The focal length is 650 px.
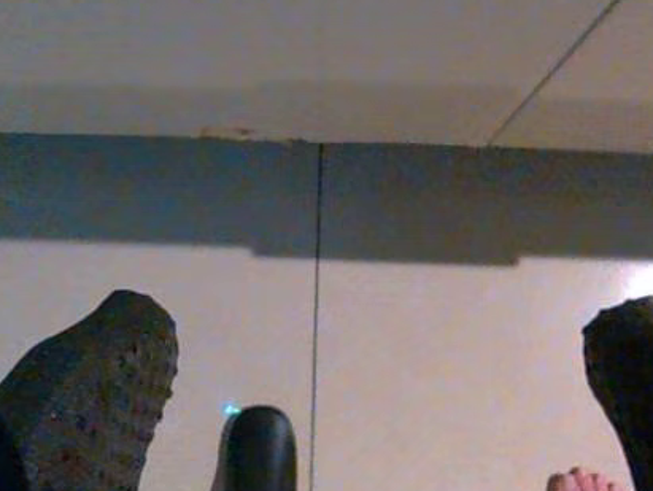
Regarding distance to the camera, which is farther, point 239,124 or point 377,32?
point 239,124

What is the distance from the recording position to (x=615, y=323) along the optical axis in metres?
0.09

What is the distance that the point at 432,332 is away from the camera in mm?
635

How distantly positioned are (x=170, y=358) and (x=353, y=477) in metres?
0.55

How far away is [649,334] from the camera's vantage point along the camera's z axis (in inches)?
3.32

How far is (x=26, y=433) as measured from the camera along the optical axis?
0.06 m

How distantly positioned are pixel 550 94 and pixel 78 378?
1.648 feet

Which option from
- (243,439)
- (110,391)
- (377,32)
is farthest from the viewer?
(243,439)

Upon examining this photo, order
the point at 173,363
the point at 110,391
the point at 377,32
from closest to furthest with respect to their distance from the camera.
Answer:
1. the point at 110,391
2. the point at 173,363
3. the point at 377,32

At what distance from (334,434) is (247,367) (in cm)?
10.8

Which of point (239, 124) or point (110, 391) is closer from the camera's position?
point (110, 391)

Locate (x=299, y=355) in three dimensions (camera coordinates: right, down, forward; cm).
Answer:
(-2.7, 10.9, 63.2)

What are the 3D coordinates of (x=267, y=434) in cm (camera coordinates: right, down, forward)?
(-5.5, 17.7, 59.3)

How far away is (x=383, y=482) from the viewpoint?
611mm

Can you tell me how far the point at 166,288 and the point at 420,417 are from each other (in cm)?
28.2

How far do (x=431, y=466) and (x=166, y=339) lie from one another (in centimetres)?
57.0

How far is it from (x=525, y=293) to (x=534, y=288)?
11mm

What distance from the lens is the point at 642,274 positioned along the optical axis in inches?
25.30

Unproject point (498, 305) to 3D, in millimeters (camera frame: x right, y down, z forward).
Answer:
(172, 61, 638)

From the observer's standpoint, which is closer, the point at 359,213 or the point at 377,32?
the point at 377,32

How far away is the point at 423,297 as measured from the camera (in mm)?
640

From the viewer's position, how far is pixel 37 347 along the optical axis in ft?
0.26

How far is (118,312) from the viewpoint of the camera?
90mm
